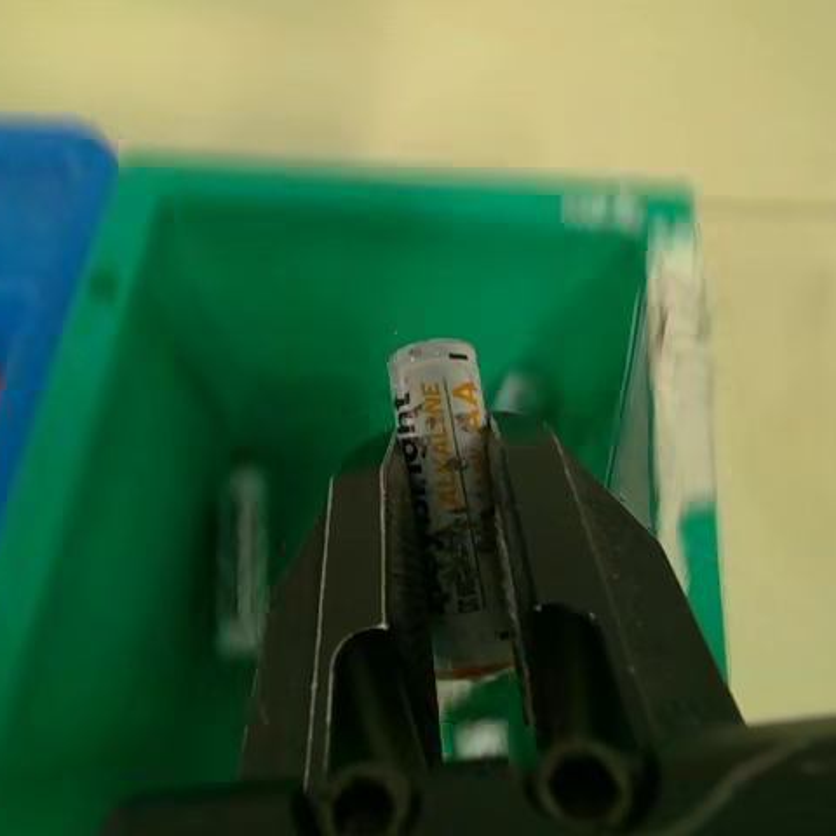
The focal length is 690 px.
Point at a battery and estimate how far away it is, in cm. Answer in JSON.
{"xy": [434, 373], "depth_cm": 9.6}
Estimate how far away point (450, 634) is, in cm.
8.4
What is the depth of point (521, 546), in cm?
6.6
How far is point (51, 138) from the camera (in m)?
0.160
